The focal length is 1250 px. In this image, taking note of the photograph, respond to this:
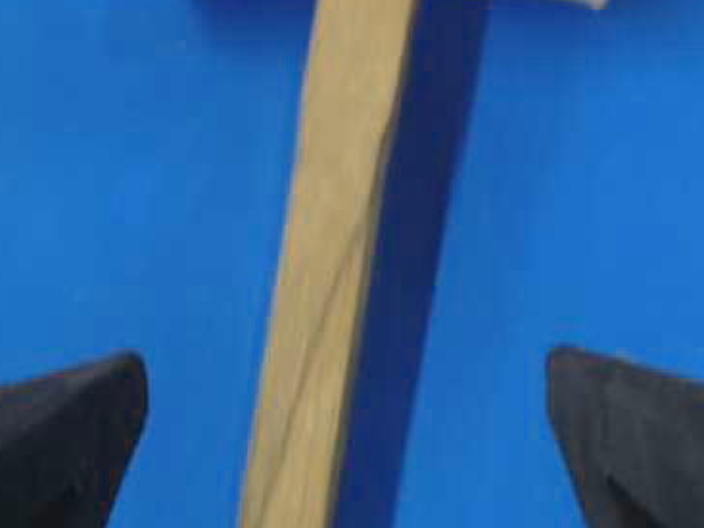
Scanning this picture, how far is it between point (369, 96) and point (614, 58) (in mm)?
64

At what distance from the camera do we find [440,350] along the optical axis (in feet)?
0.872

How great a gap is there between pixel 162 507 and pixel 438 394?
0.062 metres

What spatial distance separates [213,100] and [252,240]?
4.1 cm

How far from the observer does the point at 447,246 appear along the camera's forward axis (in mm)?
276

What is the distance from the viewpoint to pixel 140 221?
294mm

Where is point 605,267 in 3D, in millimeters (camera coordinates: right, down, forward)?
(55, 1, 269)

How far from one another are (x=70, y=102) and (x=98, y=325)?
0.214ft

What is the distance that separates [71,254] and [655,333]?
135 mm

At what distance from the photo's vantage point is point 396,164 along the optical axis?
0.289 meters

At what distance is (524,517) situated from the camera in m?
0.248

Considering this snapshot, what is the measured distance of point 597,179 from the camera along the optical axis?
278mm

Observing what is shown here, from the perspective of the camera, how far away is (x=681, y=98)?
28.6cm

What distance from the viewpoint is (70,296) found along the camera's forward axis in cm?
28.9

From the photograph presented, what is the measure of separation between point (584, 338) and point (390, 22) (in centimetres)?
8.1

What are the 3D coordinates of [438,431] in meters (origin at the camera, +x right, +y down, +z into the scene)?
(0.018, 0.035, 0.258)

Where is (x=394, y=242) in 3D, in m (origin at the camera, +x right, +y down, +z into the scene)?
(0.009, -0.005, 0.279)

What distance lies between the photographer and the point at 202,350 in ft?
0.898
